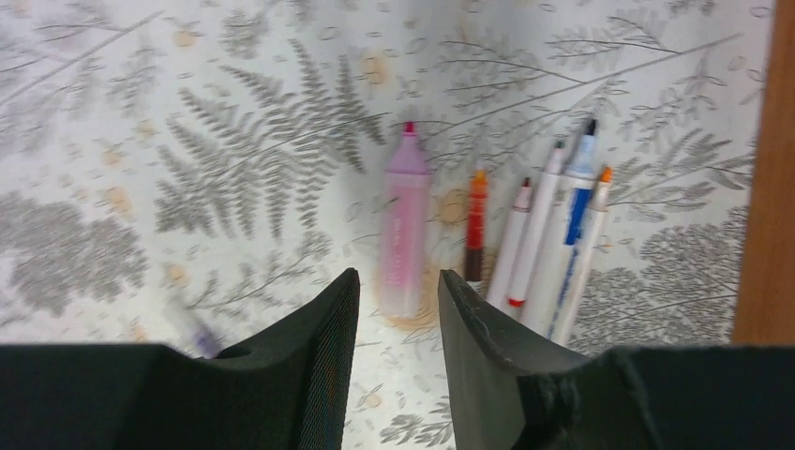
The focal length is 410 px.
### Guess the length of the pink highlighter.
I'd put the pink highlighter at 10.2 centimeters.

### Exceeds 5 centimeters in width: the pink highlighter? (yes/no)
No.

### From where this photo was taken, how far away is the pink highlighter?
Roughly 20.7 centimeters from the viewpoint.

